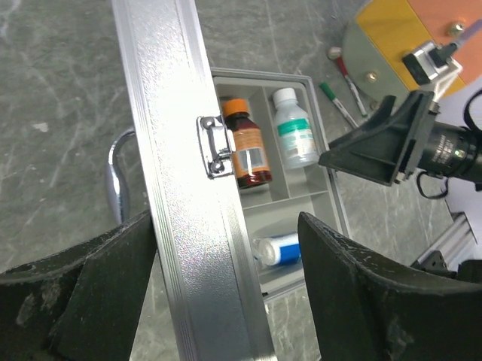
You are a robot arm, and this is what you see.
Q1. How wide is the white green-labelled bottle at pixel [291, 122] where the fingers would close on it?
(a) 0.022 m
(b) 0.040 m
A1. (b)

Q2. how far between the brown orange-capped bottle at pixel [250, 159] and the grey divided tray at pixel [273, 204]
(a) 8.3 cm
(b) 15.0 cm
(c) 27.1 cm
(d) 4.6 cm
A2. (a)

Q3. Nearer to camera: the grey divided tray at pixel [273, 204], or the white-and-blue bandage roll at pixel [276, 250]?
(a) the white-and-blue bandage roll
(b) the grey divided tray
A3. (a)

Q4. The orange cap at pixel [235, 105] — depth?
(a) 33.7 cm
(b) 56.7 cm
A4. (a)

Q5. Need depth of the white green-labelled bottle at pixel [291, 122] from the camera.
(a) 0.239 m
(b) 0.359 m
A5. (b)

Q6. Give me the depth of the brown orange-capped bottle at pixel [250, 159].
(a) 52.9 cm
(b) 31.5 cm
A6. (b)

